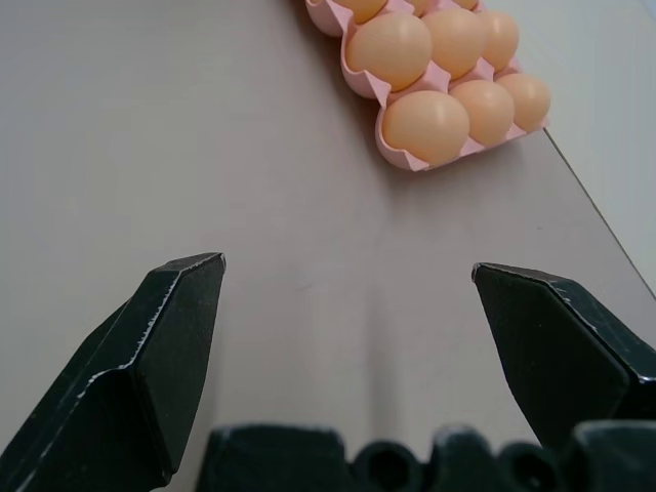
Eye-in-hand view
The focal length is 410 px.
Q1. Quick one: depth of the spot at pixel (x=598, y=335)? Round it. Reply in plain English.
A1. Maybe 6 cm.

Q2. Quick one: depth of the spot at pixel (x=342, y=352)? Round it. Reply in plain English.
A2. Maybe 18 cm.

Q3. Quick one: depth of the spot at pixel (x=401, y=292)? Round it. Reply in plain English.
A3. Maybe 20 cm.

